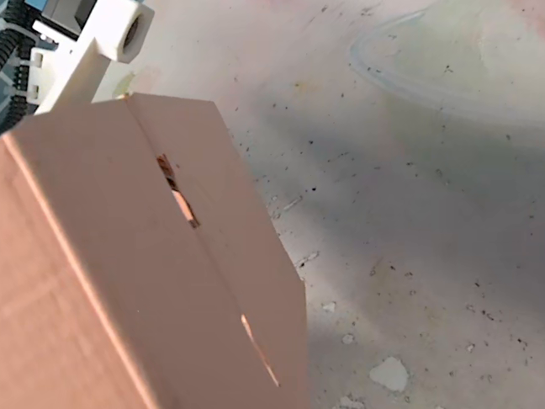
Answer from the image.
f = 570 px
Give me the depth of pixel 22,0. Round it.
Maybe 29cm.
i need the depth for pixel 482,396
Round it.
Roughly 33cm from the viewpoint.
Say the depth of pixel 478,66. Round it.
It's roughly 42cm from the lens.
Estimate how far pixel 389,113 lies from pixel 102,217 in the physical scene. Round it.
About 35cm, straight-line.
